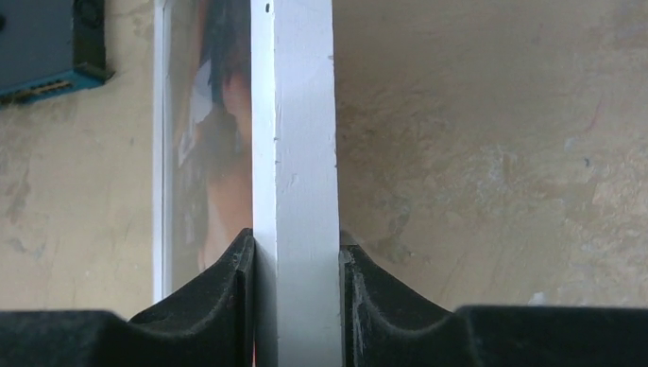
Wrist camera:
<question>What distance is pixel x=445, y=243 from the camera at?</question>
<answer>Approximately 0.327 m.</answer>
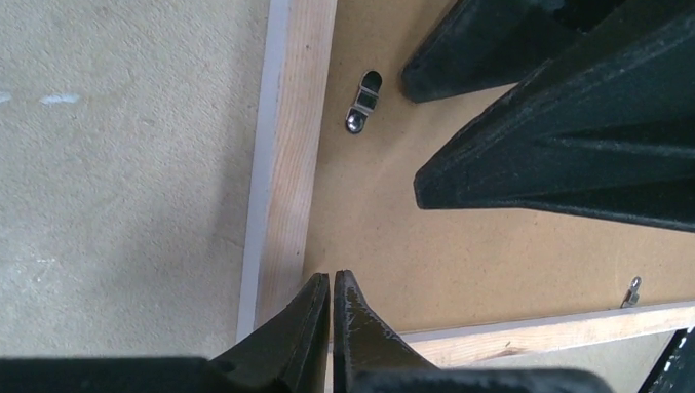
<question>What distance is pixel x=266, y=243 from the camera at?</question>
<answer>Approximately 0.141 m.</answer>
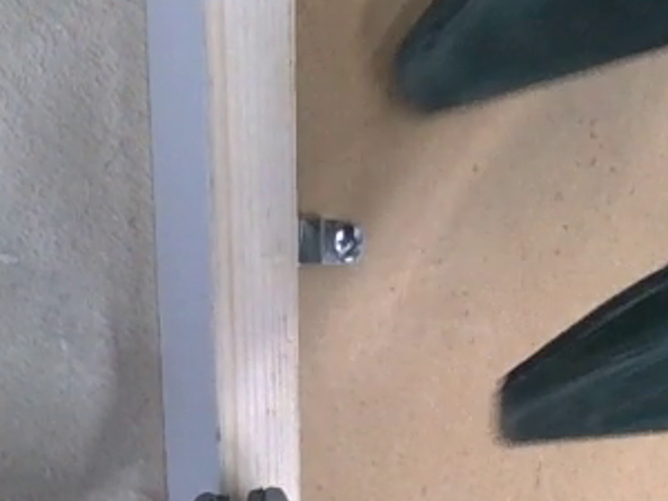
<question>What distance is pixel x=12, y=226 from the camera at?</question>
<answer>Approximately 0.143 m.</answer>
